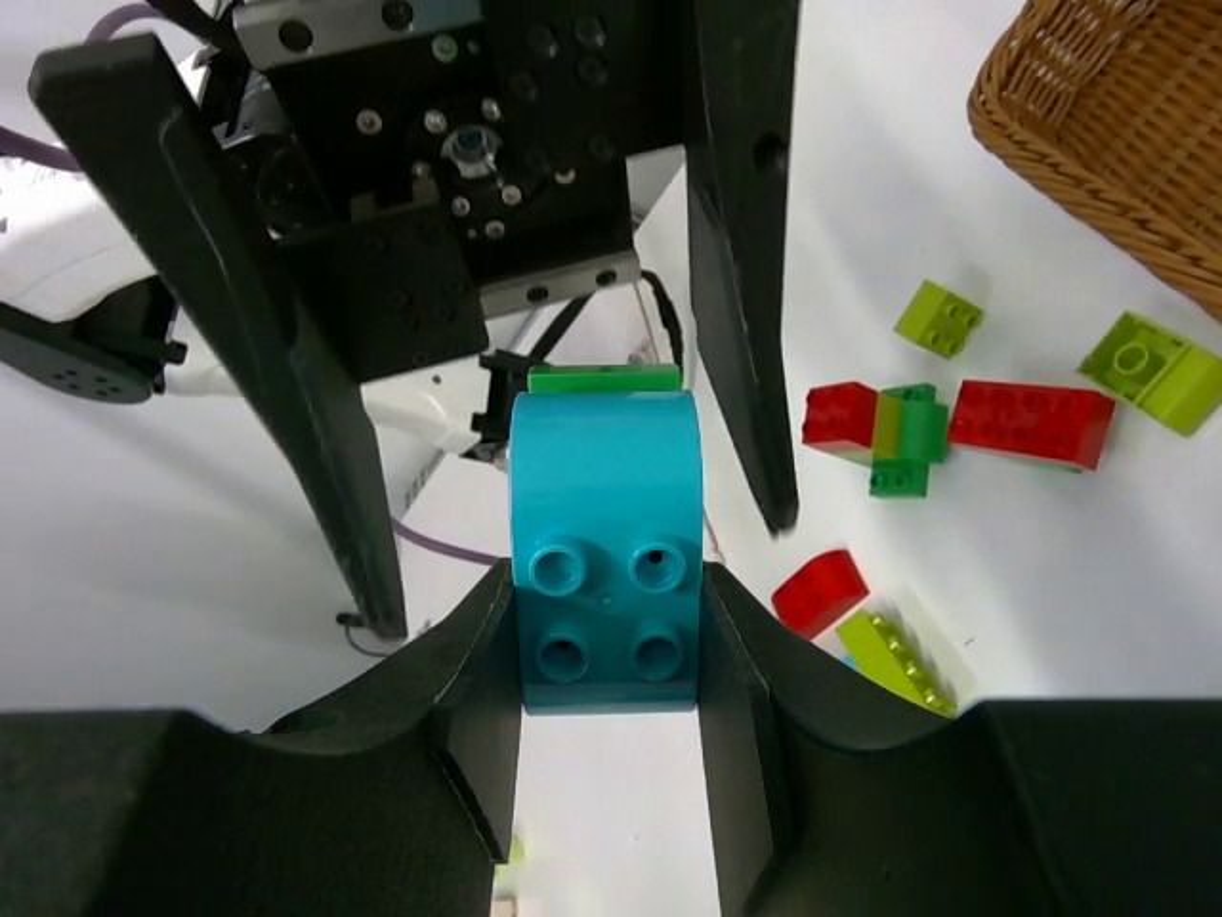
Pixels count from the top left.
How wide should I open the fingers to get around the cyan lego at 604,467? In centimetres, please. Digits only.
3.1
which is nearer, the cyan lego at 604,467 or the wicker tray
cyan lego
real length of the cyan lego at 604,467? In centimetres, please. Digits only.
5.5
